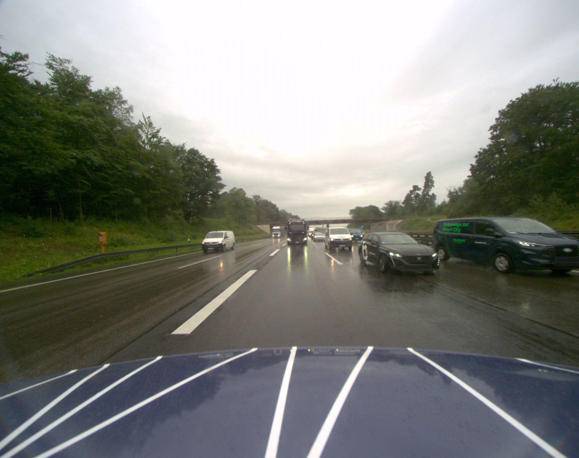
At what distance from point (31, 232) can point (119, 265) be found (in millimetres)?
6011

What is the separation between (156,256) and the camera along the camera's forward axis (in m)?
18.6

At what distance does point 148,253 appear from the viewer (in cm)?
1778

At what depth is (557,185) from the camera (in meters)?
39.2

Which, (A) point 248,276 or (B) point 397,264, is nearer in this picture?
(B) point 397,264

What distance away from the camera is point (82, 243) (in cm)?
1675

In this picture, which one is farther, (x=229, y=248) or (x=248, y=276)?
(x=229, y=248)

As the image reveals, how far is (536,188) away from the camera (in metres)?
40.9

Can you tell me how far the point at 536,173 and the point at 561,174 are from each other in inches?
214

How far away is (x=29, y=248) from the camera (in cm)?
1312

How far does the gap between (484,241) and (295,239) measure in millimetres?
20709

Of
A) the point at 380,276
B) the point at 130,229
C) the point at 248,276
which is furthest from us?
the point at 130,229

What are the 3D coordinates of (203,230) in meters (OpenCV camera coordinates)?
(-14.88, 0.39, 39.35)

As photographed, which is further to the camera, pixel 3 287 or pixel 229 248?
pixel 229 248

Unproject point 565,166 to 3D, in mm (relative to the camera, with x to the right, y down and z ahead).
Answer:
(50884, -11486, 40456)

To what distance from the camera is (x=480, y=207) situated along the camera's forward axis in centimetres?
6076

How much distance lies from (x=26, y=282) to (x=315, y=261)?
12899 millimetres

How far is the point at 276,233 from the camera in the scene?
7586 centimetres

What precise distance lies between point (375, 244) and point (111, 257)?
1566 cm

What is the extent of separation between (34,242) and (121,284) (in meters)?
11.4

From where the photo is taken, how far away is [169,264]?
1340cm

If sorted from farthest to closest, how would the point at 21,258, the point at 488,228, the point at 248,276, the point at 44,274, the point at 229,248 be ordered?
the point at 229,248, the point at 21,258, the point at 44,274, the point at 488,228, the point at 248,276

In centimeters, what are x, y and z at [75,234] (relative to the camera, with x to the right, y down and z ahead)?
(-1601, 44, 1724)
